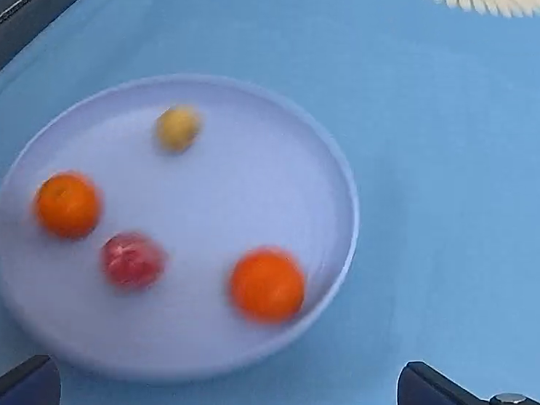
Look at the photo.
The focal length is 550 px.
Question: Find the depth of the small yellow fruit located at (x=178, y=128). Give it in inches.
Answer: 12.8 in

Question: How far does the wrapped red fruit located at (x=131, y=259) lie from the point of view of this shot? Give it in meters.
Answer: 0.269 m

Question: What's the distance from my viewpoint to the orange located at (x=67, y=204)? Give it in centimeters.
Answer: 28.4 cm

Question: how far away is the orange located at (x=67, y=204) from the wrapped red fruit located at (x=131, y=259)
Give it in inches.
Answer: 2.0 in

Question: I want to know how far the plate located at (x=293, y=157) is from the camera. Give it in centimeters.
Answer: 32.2 cm

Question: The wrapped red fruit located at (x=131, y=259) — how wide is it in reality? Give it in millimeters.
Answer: 32 mm

